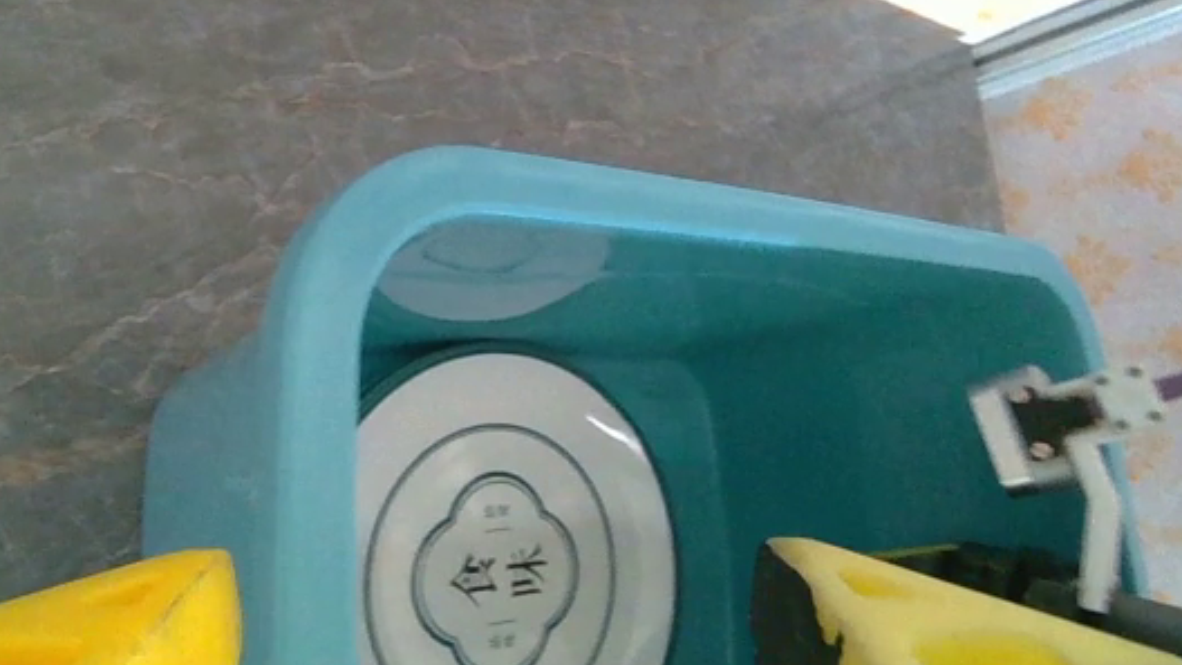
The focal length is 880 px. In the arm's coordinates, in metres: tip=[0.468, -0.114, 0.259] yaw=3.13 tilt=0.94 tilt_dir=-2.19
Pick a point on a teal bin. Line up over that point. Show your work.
Teal bin: at (791, 348)
Going straight down, the gripper lands at: (267, 562)
Gap right in the image: about 0.300 m
Gap up in the image: about 0.079 m
Image right, in the arm's axes = (cos(yaw), sin(yaw)) = (cos(3.13), sin(3.13)) = (-1.000, 0.012)
Image up, in the arm's axes = (-sin(yaw), cos(yaw)) = (-0.012, -1.000)
Move = gap right * image right + gap up * image up = 0.300 * (-1.000, 0.012) + 0.079 * (-0.012, -1.000) = (-0.301, -0.075) m
Target = tip + move = (0.468, -0.114) + (-0.301, -0.075) = (0.167, -0.189) m
Length of the move = sqrt((-0.301)^2 + (-0.075)^2) = 0.310 m
Lined up before moving (within 0.02 m)? 0.310 >= 0.02, so no
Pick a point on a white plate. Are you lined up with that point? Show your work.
White plate: at (518, 540)
Going straight down, the gripper lands at: (267, 562)
Gap right in the image: about 0.171 m
Gap up in the image: about -0.004 m
Image right, in the arm's axes = (cos(yaw), sin(yaw)) = (cos(3.13), sin(3.13)) = (-1.000, 0.012)
Image up, in the arm's axes = (-sin(yaw), cos(yaw)) = (-0.012, -1.000)
Move = gap right * image right + gap up * image up = 0.171 * (-1.000, 0.012) + (-0.004) * (-0.012, -1.000) = (-0.171, 0.006) m
Target = tip + move = (0.468, -0.114) + (-0.171, 0.006) = (0.297, -0.108) m
Length of the move = sqrt((-0.171)^2 + 0.006^2) = 0.171 m
Lined up (within 0.02 m)? 0.171 >= 0.02, so no
